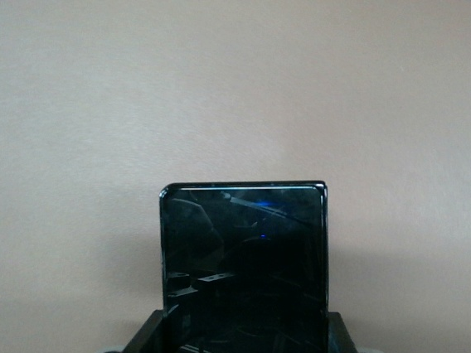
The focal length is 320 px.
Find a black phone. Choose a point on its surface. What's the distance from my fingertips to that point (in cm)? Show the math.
Where the fingertips would meet: pixel (246, 323), depth ≈ 16.4 cm
Black phone: pixel (245, 244), depth ≈ 12.9 cm
Forward = object depth - fingertip depth = 12.9 - 16.4 = -3.5 cm
Right of the fingertips ≈ 0.2 cm
Down from the fingertips ≈ -4.5 cm
Straight-line distance = √(forward² + right² + down²) = √((-3.5)² + 0.2² + (-4.5)²) = 5.7 cm
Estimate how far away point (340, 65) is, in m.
0.199
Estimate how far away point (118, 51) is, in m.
0.179
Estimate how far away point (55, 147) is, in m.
0.175
